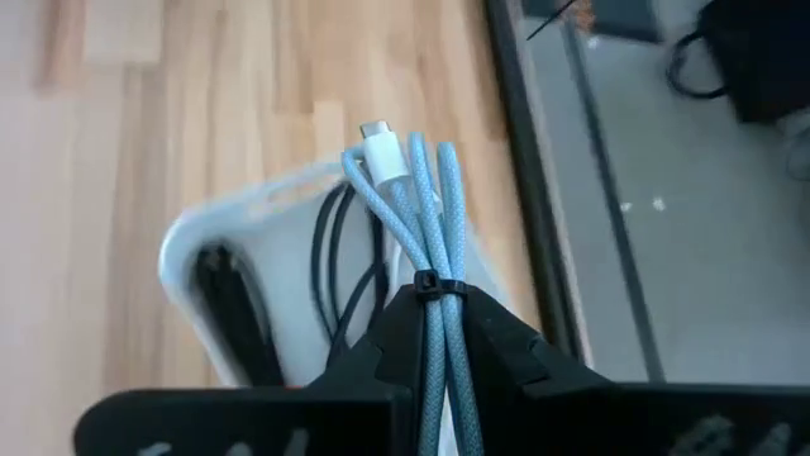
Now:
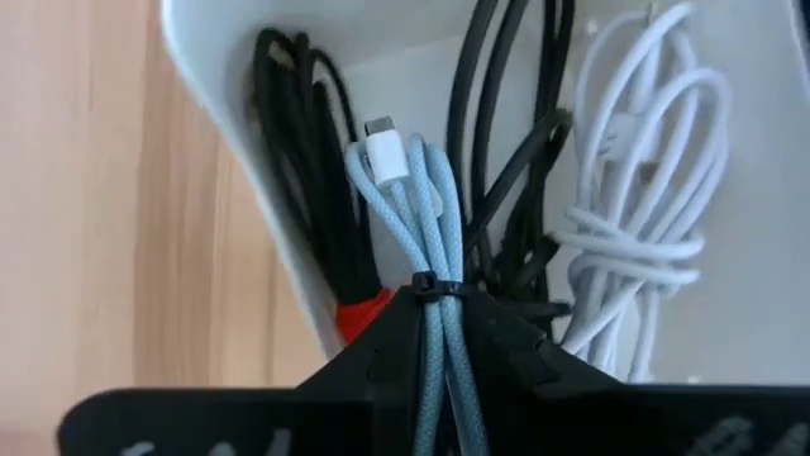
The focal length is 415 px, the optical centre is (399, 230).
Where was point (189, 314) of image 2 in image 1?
hidden
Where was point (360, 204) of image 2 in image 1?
[265, 336]
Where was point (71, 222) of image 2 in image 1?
[52, 387]
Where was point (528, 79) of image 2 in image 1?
[362, 241]
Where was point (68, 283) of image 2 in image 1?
[47, 435]
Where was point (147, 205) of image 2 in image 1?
[112, 363]
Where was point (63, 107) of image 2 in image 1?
[49, 305]
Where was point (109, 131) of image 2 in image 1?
[83, 316]
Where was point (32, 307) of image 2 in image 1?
out of view
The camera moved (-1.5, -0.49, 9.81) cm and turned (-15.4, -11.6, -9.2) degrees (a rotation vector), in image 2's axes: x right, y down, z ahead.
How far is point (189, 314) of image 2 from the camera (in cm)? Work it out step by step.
In image 1: hidden, so can't triangulate
Depth ≈ 15.5 cm
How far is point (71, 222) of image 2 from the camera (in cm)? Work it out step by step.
In image 1: (52, 387)
Lens distortion: small
Corrected for the turn = (52, 387) rotated by (15.4, 11.6, 9.2) degrees = (178, 216)
Parallax in x = 178 − 71 = 107 px
Pixels from centre = 178 − 399 = -221 px
Depth = (focal length × move right − pixels from centre × move ahead) / parallax = (415 × (-1.5) − (-221) × 9.81) / 107 = (-622.5 − (-2168.01)) / 107 = 1545.51 / 107 = 14.4 cm
